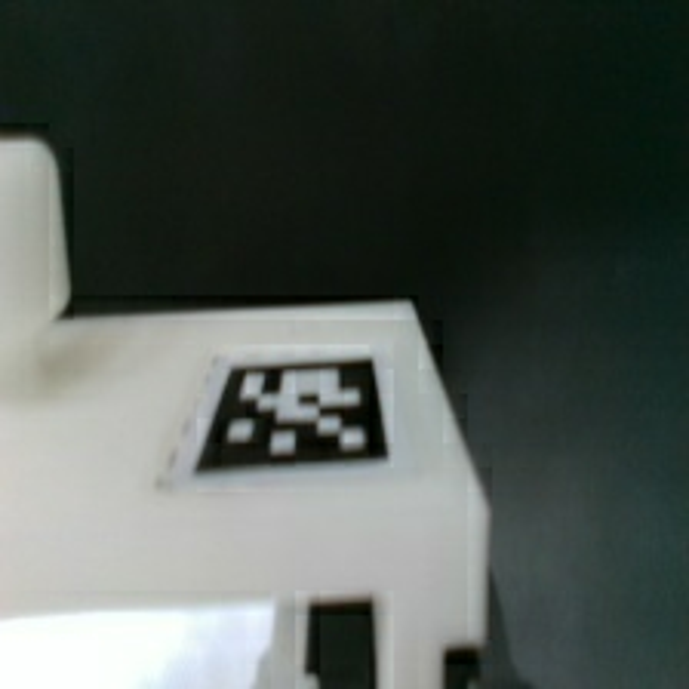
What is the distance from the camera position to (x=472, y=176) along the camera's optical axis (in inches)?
3.52

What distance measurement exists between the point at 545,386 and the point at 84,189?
9.0 cm

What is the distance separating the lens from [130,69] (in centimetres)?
8.4

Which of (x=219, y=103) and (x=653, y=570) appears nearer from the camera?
(x=219, y=103)

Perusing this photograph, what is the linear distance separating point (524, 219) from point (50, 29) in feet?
0.281

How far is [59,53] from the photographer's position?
0.083 meters

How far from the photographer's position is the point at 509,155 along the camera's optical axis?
89 millimetres

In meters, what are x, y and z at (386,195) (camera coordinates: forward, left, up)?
(0.090, -0.007, 0.015)

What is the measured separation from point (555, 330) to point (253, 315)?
59 mm

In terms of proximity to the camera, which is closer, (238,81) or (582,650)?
(238,81)

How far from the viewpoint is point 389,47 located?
0.085m

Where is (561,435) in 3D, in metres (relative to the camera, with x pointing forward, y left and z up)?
(0.100, -0.043, -0.011)

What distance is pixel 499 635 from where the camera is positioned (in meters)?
0.108

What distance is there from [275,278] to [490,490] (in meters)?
0.051

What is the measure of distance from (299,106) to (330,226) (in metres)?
0.013

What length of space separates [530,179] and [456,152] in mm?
14

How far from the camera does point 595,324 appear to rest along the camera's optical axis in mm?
96

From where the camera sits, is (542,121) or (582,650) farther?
(582,650)

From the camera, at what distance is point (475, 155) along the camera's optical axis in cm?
8.9

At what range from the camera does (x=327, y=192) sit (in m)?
0.089

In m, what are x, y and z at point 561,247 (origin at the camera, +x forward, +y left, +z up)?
(0.092, -0.040, 0.010)
